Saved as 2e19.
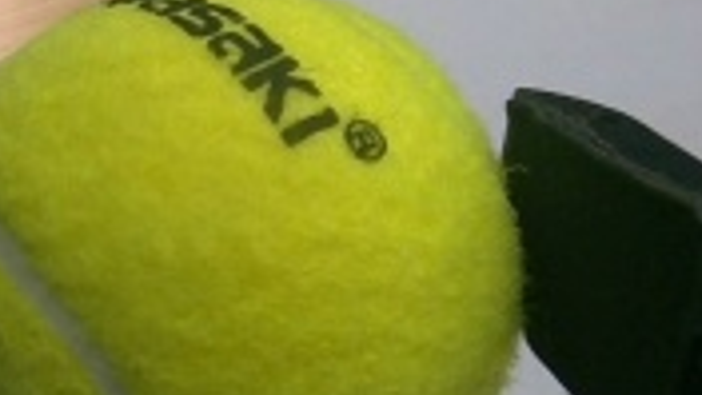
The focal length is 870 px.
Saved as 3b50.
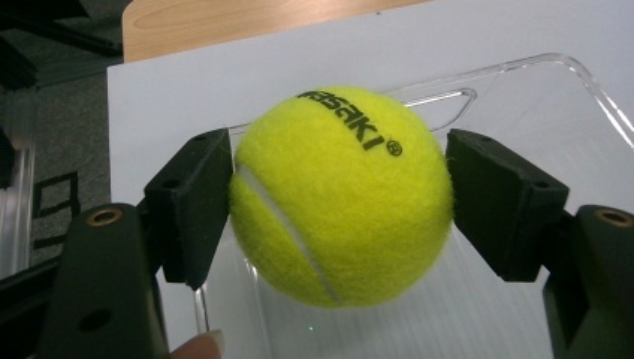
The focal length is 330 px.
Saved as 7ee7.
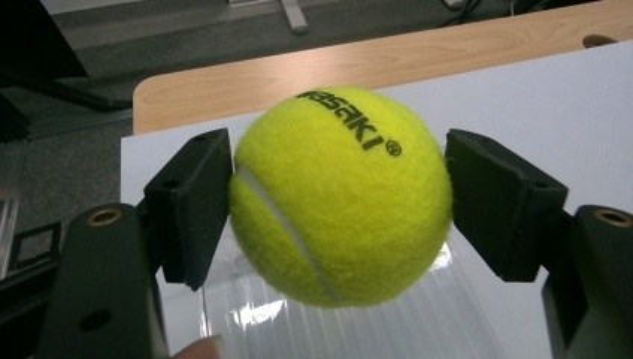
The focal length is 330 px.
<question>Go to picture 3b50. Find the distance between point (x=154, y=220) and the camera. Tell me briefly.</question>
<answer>The camera is separated from point (x=154, y=220) by 7.4 cm.</answer>
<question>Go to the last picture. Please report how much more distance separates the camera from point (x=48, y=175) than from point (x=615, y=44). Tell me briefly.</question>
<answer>Seen from the camera, point (x=48, y=175) lies further off than point (x=615, y=44) by about 65.9 cm.</answer>
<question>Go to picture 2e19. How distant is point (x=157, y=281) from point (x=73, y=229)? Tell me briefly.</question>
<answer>As the crow flies, point (x=73, y=229) to point (x=157, y=281) is 0.8 cm.</answer>
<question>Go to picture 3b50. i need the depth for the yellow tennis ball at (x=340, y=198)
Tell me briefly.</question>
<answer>The yellow tennis ball at (x=340, y=198) appears at a camera distance of 6.7 cm.</answer>
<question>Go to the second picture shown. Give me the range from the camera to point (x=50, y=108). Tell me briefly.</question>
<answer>Looking through the camera, point (x=50, y=108) is about 103.4 cm away.</answer>
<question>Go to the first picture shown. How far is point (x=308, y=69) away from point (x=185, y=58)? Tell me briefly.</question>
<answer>Point (x=185, y=58) lies at a distance from point (x=308, y=69) of about 1.0 cm.</answer>
